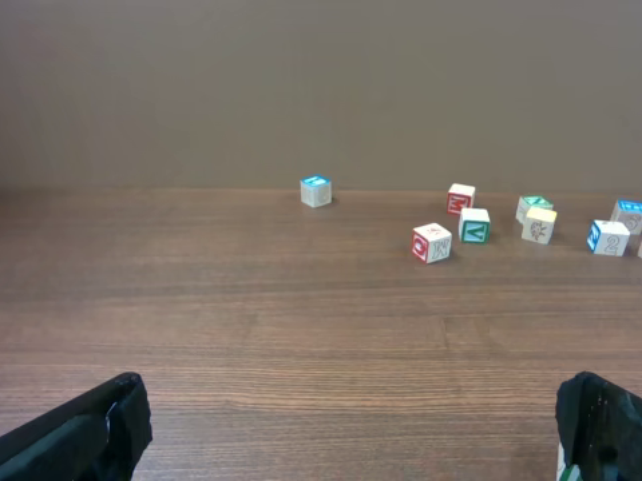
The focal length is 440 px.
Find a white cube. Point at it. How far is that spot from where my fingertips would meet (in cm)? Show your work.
Where the fingertips would meet: at (358, 395), depth ≈ 9.5 cm
White cube: at (609, 233), depth ≈ 46.7 cm
Ahead = object depth - fingertip depth = 46.7 - 9.5 = 37.2 cm
Right of the fingertips ≈ 26.7 cm
Down from the fingertips ≈ -4.3 cm
Total distance = √(ahead² + right² + down²) = √(37.2² + 26.7² + (-4.3)²) = 46.0 cm
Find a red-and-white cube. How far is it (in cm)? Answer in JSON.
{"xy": [460, 194], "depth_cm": 54.6}
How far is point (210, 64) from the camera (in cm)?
54.6
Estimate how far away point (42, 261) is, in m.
0.451
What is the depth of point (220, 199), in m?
0.590
